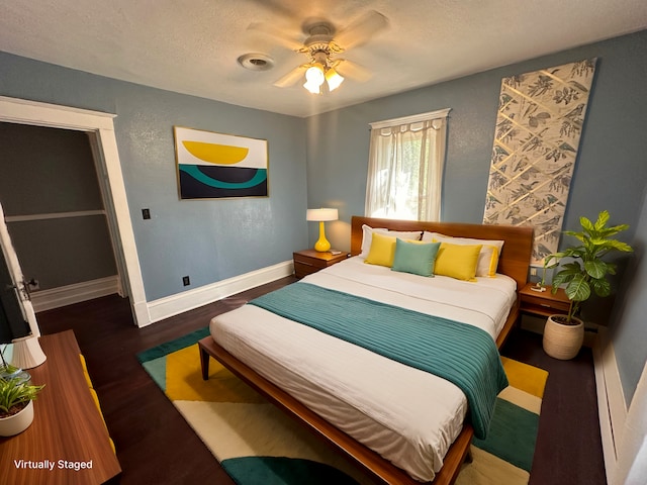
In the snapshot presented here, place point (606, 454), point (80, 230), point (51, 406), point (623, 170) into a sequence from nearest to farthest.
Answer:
1. point (51, 406)
2. point (606, 454)
3. point (623, 170)
4. point (80, 230)

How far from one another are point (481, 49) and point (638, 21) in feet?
3.06

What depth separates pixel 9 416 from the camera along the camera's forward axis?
1016 mm

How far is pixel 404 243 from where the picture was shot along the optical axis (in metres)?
2.78

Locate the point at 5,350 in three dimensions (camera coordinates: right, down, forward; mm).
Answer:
(-1739, 589, 1441)

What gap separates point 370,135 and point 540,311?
2.66m

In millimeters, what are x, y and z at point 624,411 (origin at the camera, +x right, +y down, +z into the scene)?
(1691, 952, 1481)

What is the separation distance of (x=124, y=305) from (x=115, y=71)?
8.79ft

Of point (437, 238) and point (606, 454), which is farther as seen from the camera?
point (437, 238)

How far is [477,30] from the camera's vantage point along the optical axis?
1.83 meters

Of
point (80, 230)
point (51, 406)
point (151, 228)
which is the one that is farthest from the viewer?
point (80, 230)

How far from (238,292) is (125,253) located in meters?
1.44

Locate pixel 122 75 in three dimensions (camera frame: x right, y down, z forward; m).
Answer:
(-1.84, -1.54, 2.42)

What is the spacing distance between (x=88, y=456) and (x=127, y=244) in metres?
2.20

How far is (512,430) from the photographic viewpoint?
1.62m

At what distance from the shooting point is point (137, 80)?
8.34 ft

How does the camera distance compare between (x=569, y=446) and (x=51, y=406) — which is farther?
(x=569, y=446)

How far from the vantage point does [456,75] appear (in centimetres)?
265

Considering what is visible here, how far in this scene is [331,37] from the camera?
1748 mm

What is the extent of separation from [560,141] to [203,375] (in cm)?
357

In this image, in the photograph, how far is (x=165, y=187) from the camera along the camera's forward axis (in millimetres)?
2932

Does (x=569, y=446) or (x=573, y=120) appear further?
(x=573, y=120)

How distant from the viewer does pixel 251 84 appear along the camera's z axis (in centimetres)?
273
